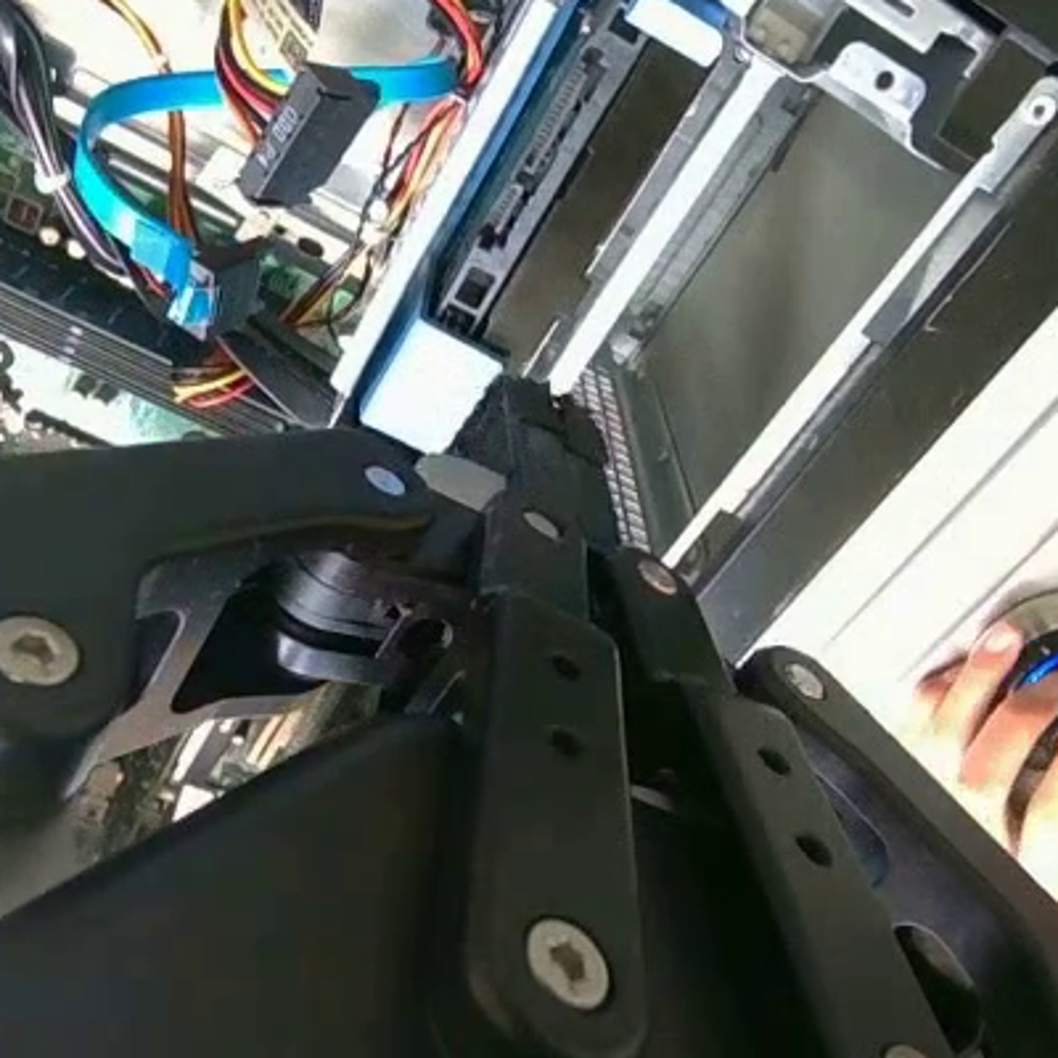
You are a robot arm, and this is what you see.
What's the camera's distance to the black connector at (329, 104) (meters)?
Close to 0.160 m.
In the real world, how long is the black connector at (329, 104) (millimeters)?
It's 25 mm long.
